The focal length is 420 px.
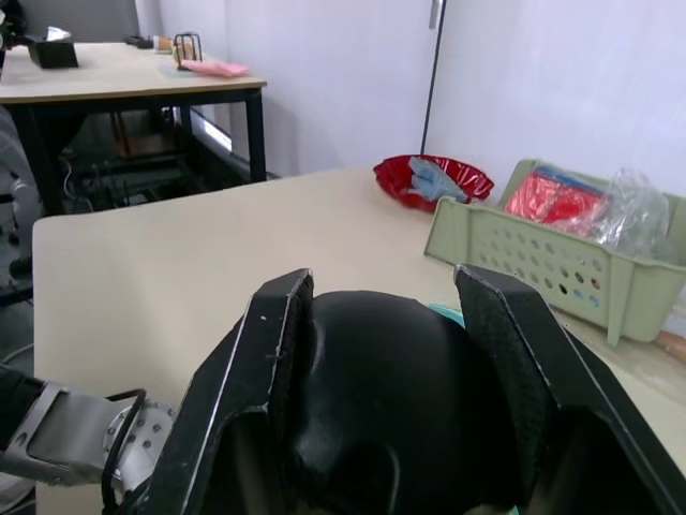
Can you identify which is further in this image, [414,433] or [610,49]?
[610,49]

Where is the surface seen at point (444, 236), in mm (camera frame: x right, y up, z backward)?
(155, 26, -626)

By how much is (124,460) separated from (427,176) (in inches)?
29.37

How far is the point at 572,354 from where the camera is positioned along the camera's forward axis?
61 mm

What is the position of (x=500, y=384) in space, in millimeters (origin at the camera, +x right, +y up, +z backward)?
(28, -23, -72)

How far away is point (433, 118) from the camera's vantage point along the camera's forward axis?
1.136m

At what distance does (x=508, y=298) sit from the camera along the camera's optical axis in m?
0.072

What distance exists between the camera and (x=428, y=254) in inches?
26.07

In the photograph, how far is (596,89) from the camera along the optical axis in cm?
77.2

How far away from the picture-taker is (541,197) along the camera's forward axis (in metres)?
0.684

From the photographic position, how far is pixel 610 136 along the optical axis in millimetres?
772

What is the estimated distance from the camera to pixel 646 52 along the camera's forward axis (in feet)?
2.279

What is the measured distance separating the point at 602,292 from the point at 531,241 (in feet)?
0.337

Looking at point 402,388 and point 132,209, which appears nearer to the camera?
point 402,388

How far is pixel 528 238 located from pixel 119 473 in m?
0.505

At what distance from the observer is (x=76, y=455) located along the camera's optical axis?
28.5cm

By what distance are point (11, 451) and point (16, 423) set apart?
0.057ft

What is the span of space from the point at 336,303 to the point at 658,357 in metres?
0.574

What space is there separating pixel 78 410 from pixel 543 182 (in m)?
0.709

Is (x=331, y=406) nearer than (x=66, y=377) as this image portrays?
Yes

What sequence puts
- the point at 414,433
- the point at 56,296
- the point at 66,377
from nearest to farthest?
1. the point at 414,433
2. the point at 66,377
3. the point at 56,296

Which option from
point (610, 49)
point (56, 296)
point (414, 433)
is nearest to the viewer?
point (414, 433)

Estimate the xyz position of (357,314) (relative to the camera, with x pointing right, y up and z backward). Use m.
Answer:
(0.003, -0.012, -0.079)
